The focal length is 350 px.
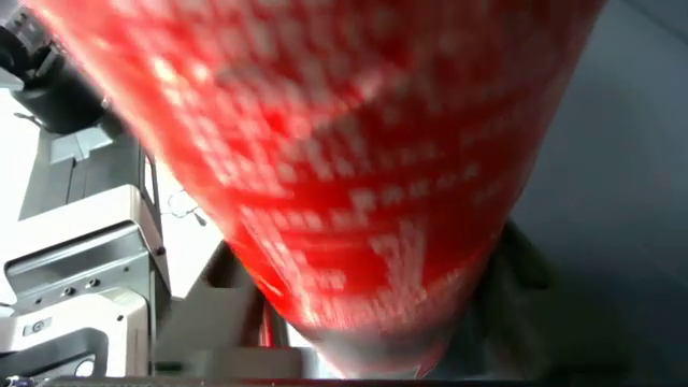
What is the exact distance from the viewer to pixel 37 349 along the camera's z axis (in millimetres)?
313

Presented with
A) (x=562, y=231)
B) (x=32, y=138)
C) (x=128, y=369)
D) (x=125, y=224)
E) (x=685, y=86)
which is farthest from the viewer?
(x=32, y=138)

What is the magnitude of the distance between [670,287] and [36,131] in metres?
0.666

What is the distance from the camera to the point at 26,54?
0.378m

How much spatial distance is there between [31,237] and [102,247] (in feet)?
0.268

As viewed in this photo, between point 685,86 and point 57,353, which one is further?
point 57,353

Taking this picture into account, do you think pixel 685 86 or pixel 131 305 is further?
pixel 131 305

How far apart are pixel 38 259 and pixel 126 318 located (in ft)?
0.466

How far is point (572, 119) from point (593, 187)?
0.053 meters

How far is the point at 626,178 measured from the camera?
7.85 inches

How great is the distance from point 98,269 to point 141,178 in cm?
10.9

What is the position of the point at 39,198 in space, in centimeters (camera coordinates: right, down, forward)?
(-35.7, 0.7, 41.1)

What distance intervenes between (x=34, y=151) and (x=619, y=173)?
0.624m

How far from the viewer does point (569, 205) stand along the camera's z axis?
0.642 ft

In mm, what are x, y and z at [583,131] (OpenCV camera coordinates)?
(153, -39, 221)

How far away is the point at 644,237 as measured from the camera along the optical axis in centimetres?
18.1

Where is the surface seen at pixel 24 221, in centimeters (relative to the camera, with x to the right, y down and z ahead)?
(-35.6, 3.3, 39.1)

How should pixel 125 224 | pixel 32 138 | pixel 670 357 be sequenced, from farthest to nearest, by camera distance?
pixel 32 138, pixel 125 224, pixel 670 357

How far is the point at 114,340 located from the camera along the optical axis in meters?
0.304

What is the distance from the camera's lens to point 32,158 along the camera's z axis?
1.495 feet

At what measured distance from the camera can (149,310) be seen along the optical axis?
33.9 cm

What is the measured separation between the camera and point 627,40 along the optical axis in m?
0.257

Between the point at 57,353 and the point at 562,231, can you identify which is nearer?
the point at 562,231
